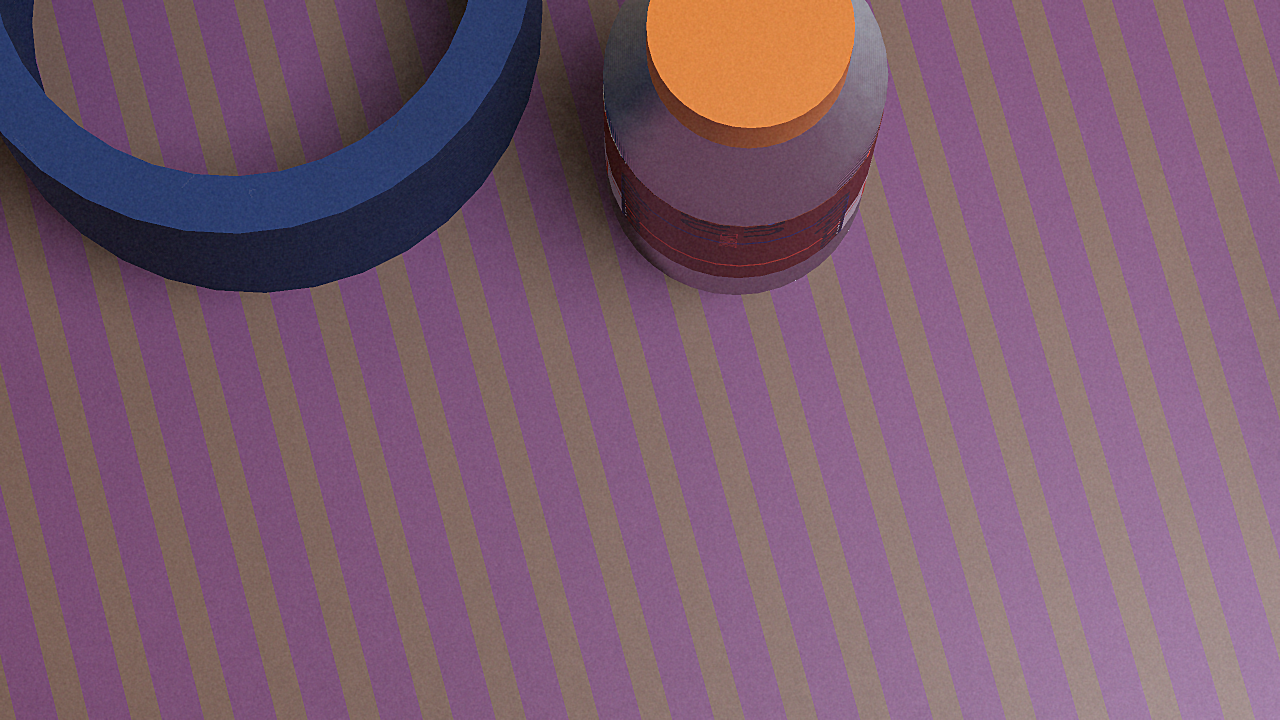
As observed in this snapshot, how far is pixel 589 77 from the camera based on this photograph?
2.285 ft

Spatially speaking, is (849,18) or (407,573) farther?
(407,573)

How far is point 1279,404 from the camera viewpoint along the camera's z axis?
68.7cm

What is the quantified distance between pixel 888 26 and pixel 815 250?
47mm

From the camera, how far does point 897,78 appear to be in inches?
27.42

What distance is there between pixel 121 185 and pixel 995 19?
152mm

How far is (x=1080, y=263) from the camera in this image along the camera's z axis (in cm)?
69.1

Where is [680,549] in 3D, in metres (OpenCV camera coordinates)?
(0.007, 0.031, 0.683)

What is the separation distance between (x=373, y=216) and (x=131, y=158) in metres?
0.04

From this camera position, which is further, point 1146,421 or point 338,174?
point 1146,421

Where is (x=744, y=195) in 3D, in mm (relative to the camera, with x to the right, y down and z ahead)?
(16, -24, 623)

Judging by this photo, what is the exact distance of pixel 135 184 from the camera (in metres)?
0.64

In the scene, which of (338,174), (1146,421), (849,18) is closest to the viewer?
(849,18)

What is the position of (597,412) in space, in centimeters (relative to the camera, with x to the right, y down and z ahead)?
(-0.7, 0.9, 68.7)

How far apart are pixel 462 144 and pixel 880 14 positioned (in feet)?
0.28

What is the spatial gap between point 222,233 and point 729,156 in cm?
8.3

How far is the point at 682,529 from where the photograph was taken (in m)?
0.68

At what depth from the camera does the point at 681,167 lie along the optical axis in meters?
0.62

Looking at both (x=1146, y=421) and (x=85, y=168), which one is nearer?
(x=85, y=168)

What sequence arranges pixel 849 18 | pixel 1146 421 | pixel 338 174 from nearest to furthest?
pixel 849 18
pixel 338 174
pixel 1146 421

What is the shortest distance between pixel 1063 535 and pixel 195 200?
0.500 feet

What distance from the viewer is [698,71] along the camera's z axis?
0.60m

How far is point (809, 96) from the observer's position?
60.1 centimetres
